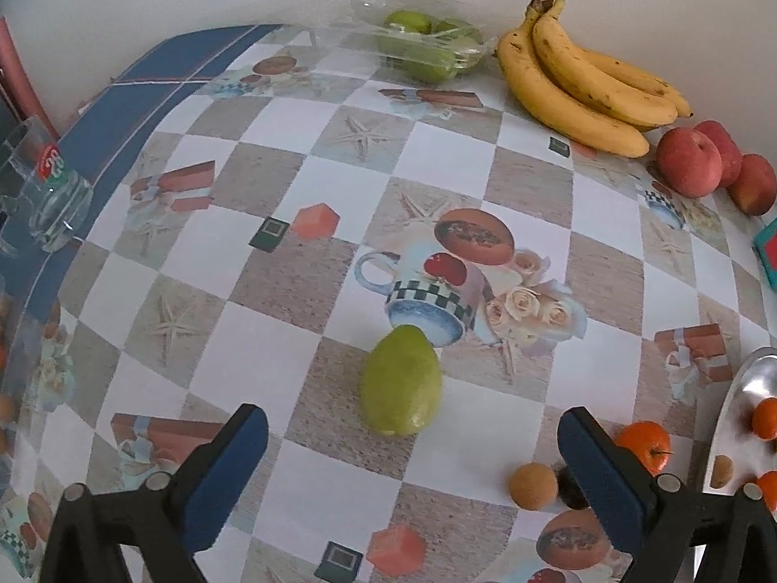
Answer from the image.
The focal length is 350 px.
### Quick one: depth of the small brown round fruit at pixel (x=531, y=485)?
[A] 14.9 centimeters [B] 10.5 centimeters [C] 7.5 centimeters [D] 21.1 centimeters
A

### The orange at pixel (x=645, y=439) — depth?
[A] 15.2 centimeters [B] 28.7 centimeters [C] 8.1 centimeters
A

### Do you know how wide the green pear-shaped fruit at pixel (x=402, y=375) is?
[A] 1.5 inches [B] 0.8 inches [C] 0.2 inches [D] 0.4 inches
A

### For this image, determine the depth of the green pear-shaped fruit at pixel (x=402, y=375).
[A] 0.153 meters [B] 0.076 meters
A

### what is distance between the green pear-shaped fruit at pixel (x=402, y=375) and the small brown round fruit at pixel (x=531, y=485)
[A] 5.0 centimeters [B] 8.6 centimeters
B

